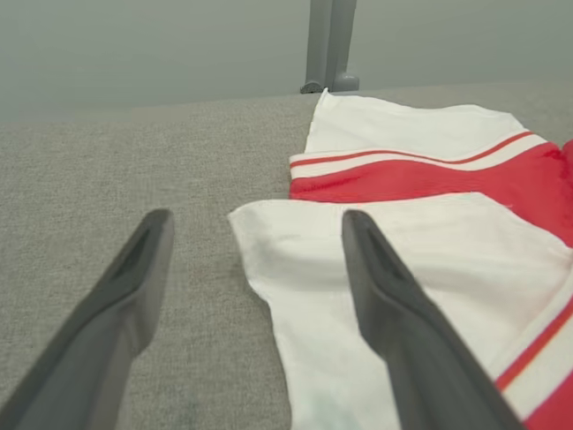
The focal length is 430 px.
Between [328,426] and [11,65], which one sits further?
[11,65]

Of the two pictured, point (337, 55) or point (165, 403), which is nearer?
point (165, 403)

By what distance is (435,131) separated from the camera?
0.30 m

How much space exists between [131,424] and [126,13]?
0.54 metres

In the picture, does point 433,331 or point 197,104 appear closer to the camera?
point 433,331

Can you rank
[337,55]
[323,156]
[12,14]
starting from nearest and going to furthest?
1. [323,156]
2. [12,14]
3. [337,55]

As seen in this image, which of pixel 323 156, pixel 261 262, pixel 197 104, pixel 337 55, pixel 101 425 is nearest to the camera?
pixel 101 425

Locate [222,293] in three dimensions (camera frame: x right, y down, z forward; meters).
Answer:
(-0.028, 0.034, 0.188)

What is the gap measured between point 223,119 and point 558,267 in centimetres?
22.6

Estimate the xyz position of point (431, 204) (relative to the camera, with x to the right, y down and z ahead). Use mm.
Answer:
(63, -5, 196)

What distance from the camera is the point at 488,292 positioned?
17.1 centimetres

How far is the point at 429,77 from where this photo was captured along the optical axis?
71.1 centimetres

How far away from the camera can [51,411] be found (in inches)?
2.32

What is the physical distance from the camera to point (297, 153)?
0.901 feet

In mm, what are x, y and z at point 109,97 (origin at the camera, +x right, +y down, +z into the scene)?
(-261, -172, 603)

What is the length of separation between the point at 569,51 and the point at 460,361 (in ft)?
2.77

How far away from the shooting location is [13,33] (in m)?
0.52

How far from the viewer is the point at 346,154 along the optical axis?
0.24 m

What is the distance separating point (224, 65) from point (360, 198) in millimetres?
457

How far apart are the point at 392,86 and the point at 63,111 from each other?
0.51 meters

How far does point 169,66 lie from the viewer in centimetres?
59.3

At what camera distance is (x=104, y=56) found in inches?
22.18

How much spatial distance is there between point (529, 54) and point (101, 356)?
32.48 inches
